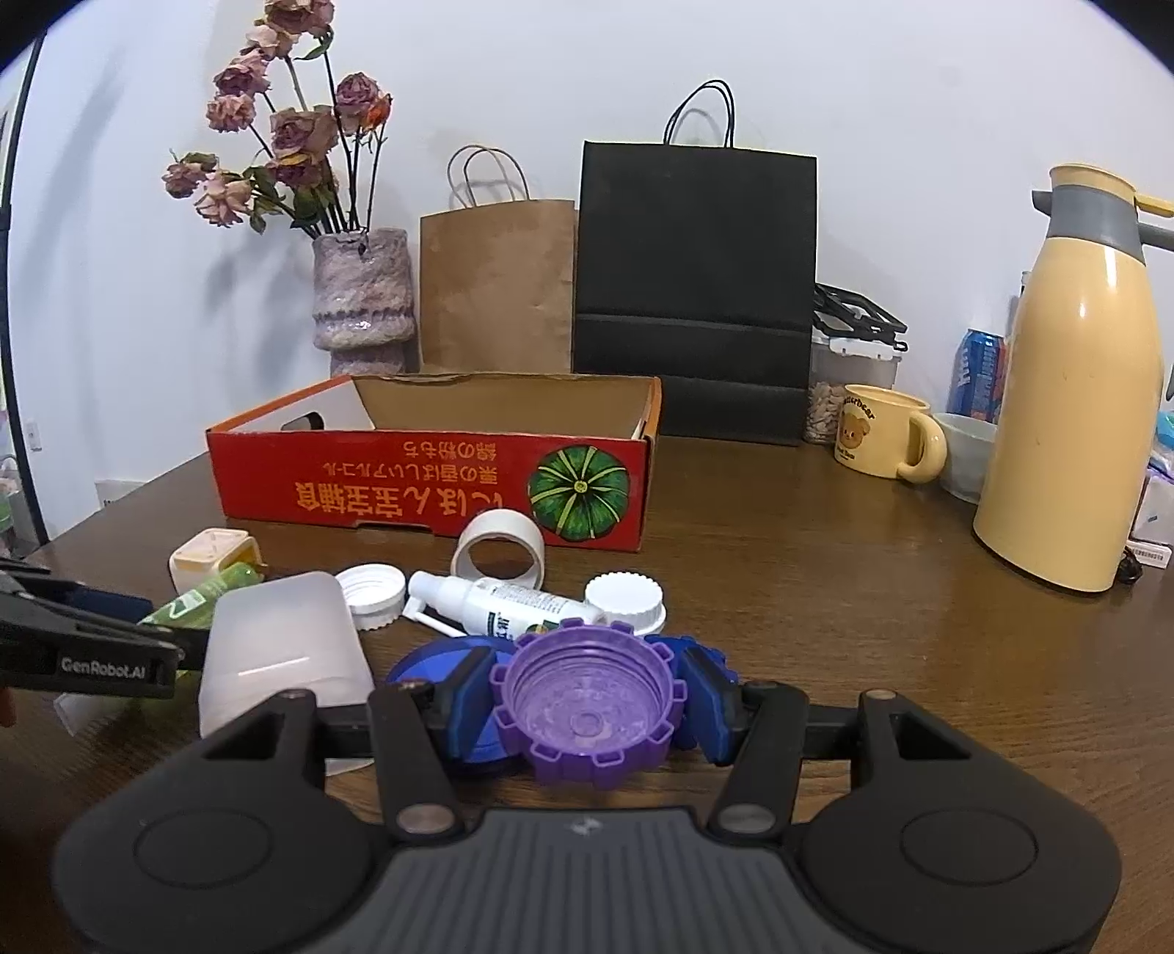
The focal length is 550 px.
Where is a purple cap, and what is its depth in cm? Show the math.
Location: (588, 700)
Edge pixels: (494, 697), (683, 709)
Apparent size = √((683 - 494)² + (709 - 697)²) = 189 px
Real size ≈ 4.5 cm
Depth = focal length × real size / apparent size = 550 × 4.5 / 189 = 13.1 cm
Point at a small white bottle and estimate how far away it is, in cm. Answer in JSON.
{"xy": [491, 607], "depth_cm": 22.8}
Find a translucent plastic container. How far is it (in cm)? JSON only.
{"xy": [841, 362], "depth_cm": 53.1}
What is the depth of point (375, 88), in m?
0.397
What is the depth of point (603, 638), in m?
0.144
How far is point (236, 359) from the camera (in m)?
0.744
